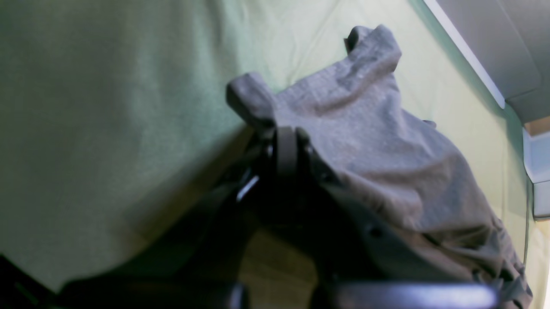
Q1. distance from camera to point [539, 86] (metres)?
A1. 0.578 m

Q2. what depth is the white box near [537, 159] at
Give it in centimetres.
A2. 62.6 cm

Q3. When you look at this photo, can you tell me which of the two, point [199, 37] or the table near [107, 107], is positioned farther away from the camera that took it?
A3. point [199, 37]

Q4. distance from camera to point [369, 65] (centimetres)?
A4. 28.6 cm

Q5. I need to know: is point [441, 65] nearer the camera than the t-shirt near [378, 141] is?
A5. nope

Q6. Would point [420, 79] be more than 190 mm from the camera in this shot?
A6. yep

